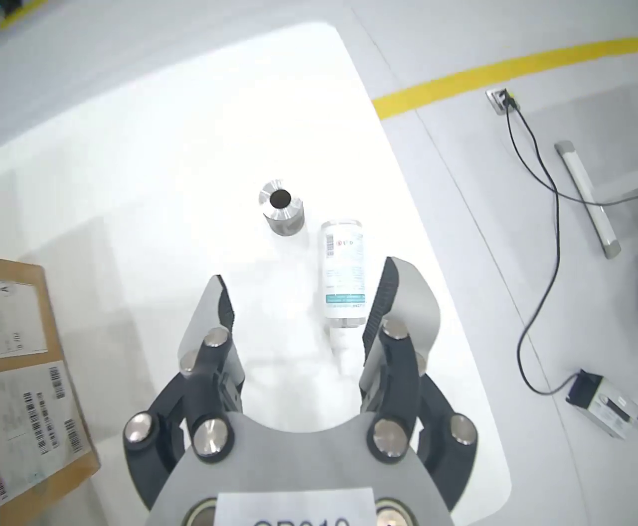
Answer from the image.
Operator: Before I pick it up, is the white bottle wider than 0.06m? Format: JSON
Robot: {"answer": false}
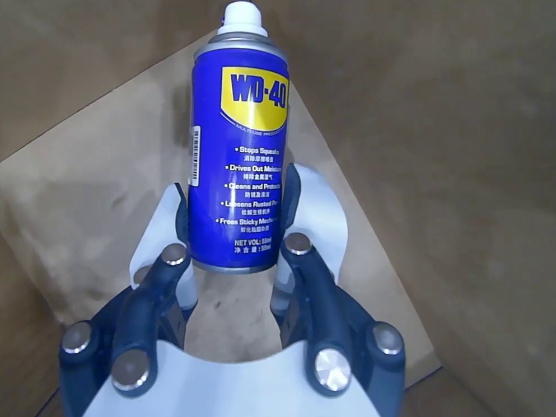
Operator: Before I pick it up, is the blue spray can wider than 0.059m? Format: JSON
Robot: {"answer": false}
